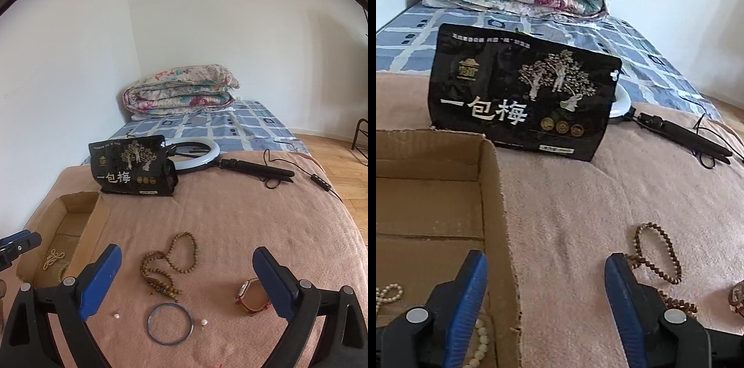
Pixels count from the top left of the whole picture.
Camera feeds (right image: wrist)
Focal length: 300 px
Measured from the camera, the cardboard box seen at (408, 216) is 272 mm away.
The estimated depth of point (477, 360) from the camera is 194 mm.
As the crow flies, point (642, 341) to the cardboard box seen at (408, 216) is 267 mm.
